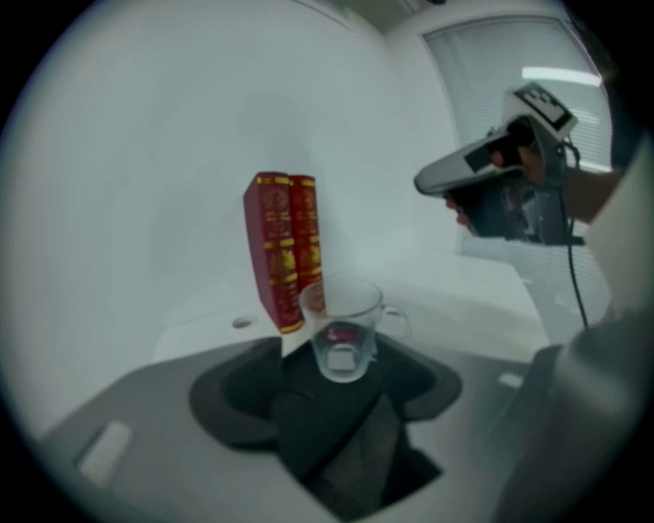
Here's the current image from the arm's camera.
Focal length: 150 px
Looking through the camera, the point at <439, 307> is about 29 cm away.
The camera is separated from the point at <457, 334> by 21 cm.
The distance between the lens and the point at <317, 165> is 42 cm.
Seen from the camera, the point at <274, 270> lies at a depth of 24 cm.
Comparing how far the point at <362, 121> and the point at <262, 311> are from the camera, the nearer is the point at <262, 311>.
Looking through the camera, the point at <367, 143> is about 53 cm away.
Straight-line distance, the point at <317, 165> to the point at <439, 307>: 50 cm.
